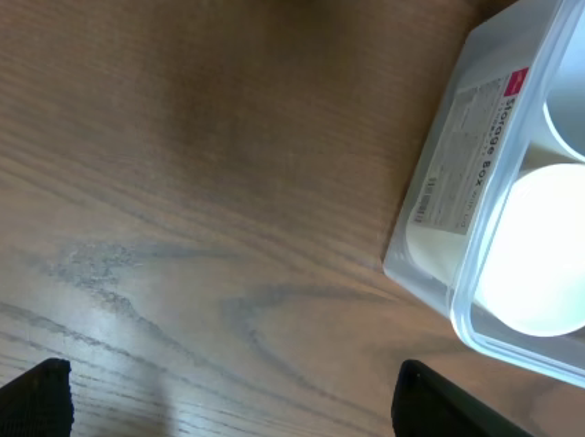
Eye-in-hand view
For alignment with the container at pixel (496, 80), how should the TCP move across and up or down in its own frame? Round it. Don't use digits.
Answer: thirteen centimetres right / four centimetres up
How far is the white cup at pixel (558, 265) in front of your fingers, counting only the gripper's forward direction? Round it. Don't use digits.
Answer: ten centimetres
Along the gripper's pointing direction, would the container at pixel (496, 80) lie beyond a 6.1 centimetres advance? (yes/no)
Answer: yes
